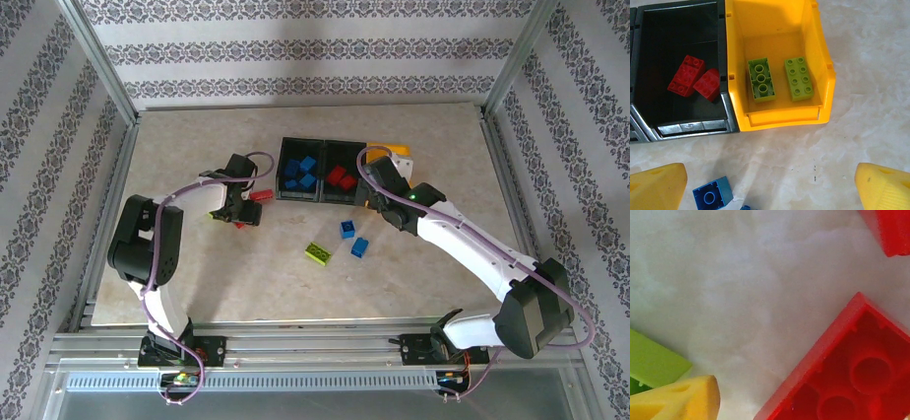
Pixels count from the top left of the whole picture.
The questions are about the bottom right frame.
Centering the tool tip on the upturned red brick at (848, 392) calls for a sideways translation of 1.1 cm right.
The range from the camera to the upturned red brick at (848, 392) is 7.9 cm.
